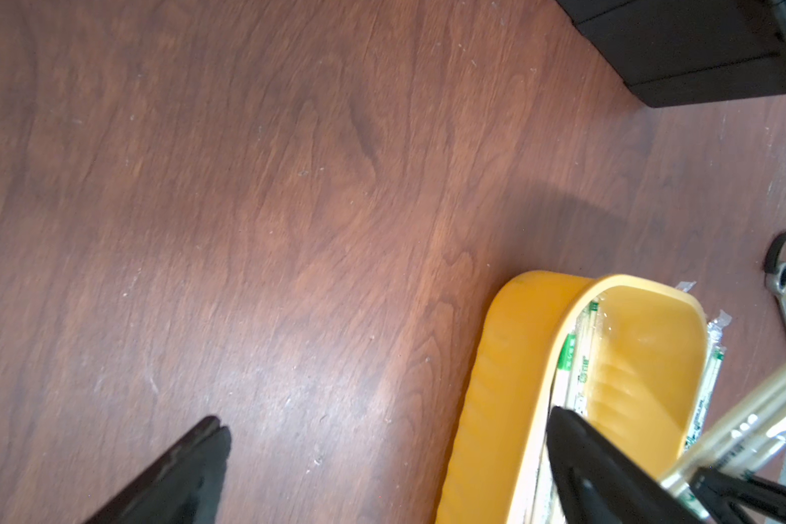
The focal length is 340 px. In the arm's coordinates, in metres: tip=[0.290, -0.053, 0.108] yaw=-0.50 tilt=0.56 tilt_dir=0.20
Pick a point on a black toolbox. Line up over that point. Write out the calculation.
Black toolbox: at (739, 10)
Spot straight below the gripper: (315, 307)
Gap right in the image ≈ 0.197 m
Gap up in the image ≈ 0.142 m
Image right, in the arm's axes = (cos(yaw), sin(yaw)) = (cos(-0.50), sin(-0.50)) = (0.878, -0.479)
Image up, in the arm's axes = (-sin(yaw), cos(yaw)) = (0.479, 0.878)
Move = gap right × image right + gap up × image up = 0.197 × (0.878, -0.479) + 0.142 × (0.479, 0.878) = (0.241, 0.030) m
Goal = tip + move = (0.290, -0.053) + (0.241, 0.030) = (0.531, -0.023) m
Distance to move = √(0.241² + 0.030²) = 0.243 m
Already lined up (within 0.02 m)? 0.243 ≥ 0.02, so no
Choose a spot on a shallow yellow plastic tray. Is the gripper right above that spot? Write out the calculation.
Shallow yellow plastic tray: at (648, 363)
Spot straight below the gripper: (315, 307)
Gap right in the image ≈ 0.256 m
Gap up in the image ≈ -0.073 m
Image right, in the arm's axes = (cos(yaw), sin(yaw)) = (cos(-0.50), sin(-0.50)) = (0.878, -0.479)
Image up, in the arm's axes = (-sin(yaw), cos(yaw)) = (0.479, 0.878)
Move = gap right × image right + gap up × image up = 0.256 × (0.878, -0.479) + (-0.073) × (0.479, 0.878) = (0.190, -0.187) m
Goal = tip + move = (0.290, -0.053) + (0.190, -0.187) = (0.480, -0.240) m
Distance to move = √(0.190² + (-0.187)²) = 0.267 m
Lined up (within 0.02 m)? 0.267 ≥ 0.02, so no
